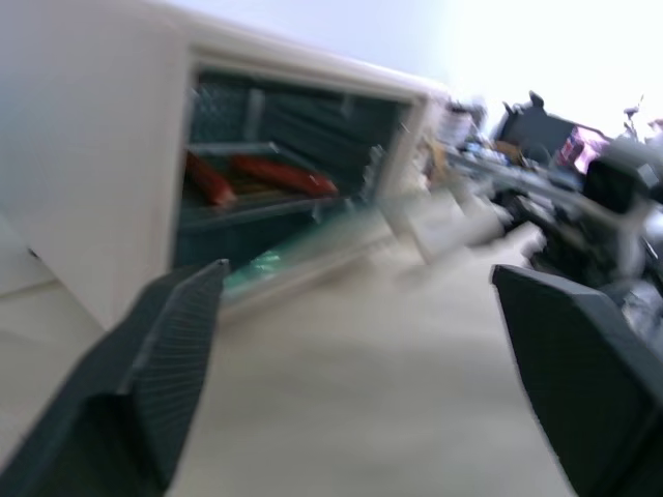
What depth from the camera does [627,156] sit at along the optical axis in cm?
27.4

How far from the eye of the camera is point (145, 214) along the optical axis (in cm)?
19.6

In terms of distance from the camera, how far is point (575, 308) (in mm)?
72

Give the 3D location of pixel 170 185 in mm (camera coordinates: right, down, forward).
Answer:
(-74, -30, 188)

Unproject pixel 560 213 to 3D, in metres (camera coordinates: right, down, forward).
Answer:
(0.181, -0.029, 0.318)

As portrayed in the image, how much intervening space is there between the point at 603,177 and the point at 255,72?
25.0cm

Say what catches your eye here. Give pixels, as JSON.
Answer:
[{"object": "sausage tray", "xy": [244, 207]}]

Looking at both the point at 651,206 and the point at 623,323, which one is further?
the point at 651,206

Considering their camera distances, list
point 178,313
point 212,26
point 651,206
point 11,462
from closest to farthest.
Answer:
point 11,462 → point 178,313 → point 212,26 → point 651,206

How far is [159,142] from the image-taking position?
7.06 inches

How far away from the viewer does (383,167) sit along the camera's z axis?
420mm

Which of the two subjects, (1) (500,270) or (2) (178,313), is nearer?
(2) (178,313)

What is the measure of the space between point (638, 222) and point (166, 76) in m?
0.308

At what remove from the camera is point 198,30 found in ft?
0.521

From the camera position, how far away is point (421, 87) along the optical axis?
0.343m

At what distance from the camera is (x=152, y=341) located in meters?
0.063

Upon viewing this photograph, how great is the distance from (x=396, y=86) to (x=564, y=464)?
10.94 inches
